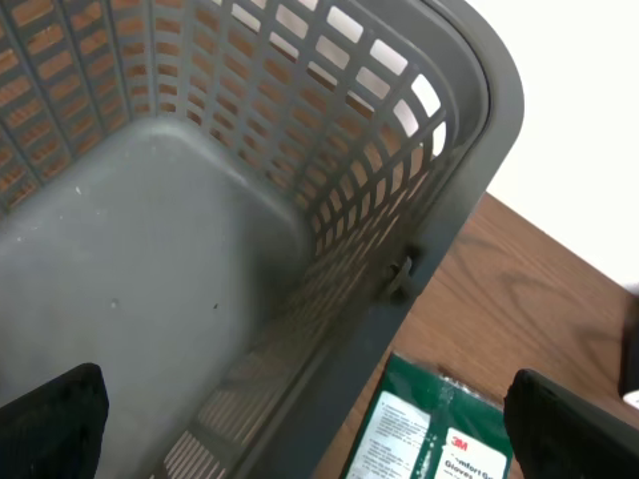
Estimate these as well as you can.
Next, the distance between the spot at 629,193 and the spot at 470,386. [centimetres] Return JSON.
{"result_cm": 27.6}
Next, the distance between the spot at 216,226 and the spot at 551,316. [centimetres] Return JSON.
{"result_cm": 41.2}
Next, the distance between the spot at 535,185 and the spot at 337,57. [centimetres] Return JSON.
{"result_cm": 35.1}
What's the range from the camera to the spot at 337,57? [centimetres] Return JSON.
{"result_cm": 29.9}
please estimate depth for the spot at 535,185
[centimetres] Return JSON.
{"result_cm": 53.5}
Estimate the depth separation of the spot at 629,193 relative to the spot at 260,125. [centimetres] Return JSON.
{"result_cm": 6.8}
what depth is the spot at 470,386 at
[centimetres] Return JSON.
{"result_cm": 46.5}
